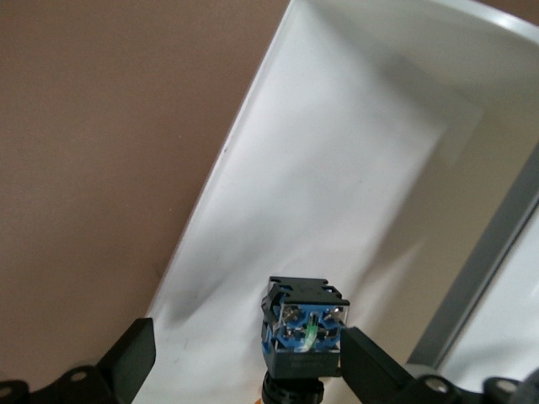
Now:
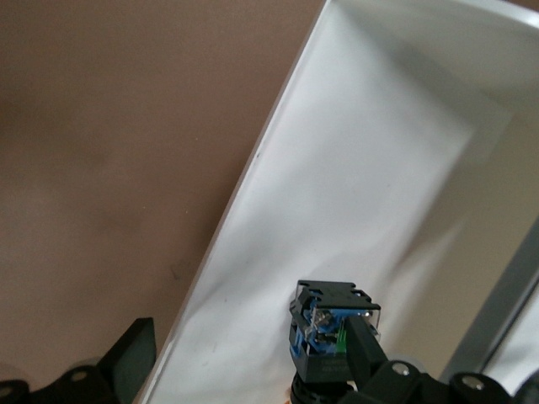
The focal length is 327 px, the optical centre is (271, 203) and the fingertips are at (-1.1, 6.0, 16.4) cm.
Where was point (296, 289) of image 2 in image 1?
[267, 286]
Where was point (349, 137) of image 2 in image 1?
[320, 133]
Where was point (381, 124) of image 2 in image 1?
[352, 120]
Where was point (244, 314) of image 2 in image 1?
[215, 311]
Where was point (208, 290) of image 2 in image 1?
[178, 287]
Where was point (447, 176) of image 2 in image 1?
[419, 173]
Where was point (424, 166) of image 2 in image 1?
[395, 162]
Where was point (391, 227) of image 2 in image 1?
[362, 224]
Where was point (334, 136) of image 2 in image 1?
[304, 132]
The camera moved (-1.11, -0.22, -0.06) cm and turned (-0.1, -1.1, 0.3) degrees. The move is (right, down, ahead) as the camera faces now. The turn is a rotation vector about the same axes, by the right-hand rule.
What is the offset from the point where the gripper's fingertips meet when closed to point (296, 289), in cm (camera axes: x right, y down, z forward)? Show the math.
Same point in image 1: (267, 286)
Lens distortion: small
Without the rotation = (267, 286) rotated by (0.1, 1.1, -0.3) degrees = (274, 285)
Shift in x = 274 − 296 = -22 px
Pixels from centre = 274 − 271 = 3 px
Depth = (focal length × move right − pixels from centre × move ahead) ÷ shift = (327 × (-1.11) − 3 × (-0.06)) ÷ (-22) = (-362.97 − (-0.18)) ÷ (-22) = -362.79 ÷ (-22) = 16.5 cm
Right of the camera = (x − centre x) × depth ÷ focal length = (296 − 271) × 16.5 ÷ 327 = 1.3 cm
Down from the camera = (y − centre y) × depth ÷ focal length = (289 − 203) × 16.5 ÷ 327 = 4.3 cm
Offset = (right, down, depth) − fingertips = (1.3, 4.3, 16.5) − (-1.1, 6.0, 16.4) = (2.4, -1.7, 0.1) cm
Between the fingers? maybe
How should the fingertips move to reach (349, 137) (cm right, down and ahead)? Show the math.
Same point in image 1: (320, 133)
Lens distortion: small
Without the rotation = (320, 133) rotated by (0.1, 1.1, -0.3) degrees = (326, 132)
Shift in x = 326 − 349 = -23 px
Pixels from centre = 326 − 271 = 55 px
Depth = (focal length × move right − pixels from centre × move ahead) ÷ shift = (327 × (-1.11) − 55 × (-0.06)) ÷ (-23) = (-362.97 − (-3.3)) ÷ (-23) = -359.67 ÷ (-23) = 15.6 cm
Right of the camera = (x − centre x) × depth ÷ focal length = (349 − 271) × 15.6 ÷ 327 = 3.7 cm
Down from the camera = (y − centre y) × depth ÷ focal length = (137 − 203) × 15.6 ÷ 327 = -3.1 cm
Offset = (right, down, depth) − fingertips = (3.7, -3.1, 15.6) − (-1.1, 6.0, 16.4) = (4.8, -9.1, -0.8) cm
Between the fingers? no
